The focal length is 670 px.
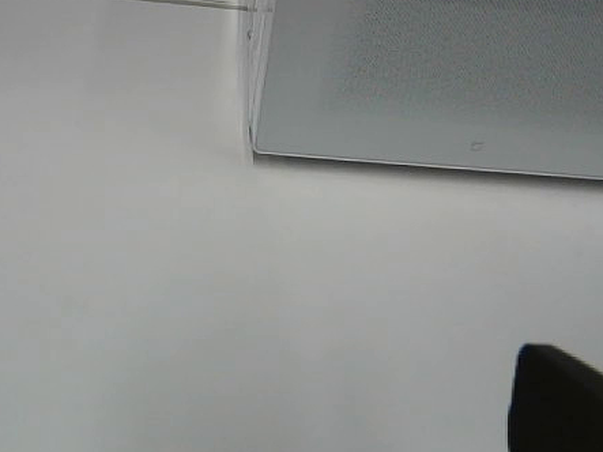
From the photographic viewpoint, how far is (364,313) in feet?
1.45

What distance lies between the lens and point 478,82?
469 millimetres

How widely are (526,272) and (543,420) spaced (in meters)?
0.39

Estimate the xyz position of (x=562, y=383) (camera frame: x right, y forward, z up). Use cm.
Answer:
(4.0, 10.7, -2.4)

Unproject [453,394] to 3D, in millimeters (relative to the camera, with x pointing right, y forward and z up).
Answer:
(91, 413, -101)

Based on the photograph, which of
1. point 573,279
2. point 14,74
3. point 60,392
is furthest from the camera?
point 14,74

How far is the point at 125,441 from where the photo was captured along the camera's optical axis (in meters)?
0.36

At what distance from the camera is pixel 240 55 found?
61.6 centimetres

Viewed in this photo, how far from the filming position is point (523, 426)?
0.12 metres

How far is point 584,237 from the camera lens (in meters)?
0.52

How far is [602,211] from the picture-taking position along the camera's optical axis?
0.54m

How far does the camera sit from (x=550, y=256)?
1.634 ft

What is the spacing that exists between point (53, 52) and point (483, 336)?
426mm

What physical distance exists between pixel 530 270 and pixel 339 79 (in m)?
0.19

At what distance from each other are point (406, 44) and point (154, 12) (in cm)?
30.1

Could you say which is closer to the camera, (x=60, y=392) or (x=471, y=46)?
(x=60, y=392)

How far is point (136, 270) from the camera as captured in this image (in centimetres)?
44.0

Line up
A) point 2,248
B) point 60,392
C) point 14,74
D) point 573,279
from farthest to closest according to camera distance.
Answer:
point 14,74, point 573,279, point 2,248, point 60,392

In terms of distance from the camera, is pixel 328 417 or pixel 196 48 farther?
pixel 196 48

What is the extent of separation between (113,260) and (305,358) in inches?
5.65

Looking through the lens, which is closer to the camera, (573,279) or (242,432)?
(242,432)

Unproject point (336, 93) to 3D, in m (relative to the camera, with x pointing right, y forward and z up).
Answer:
(0.024, 0.466, 0.092)

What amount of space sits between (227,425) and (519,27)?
0.998 feet
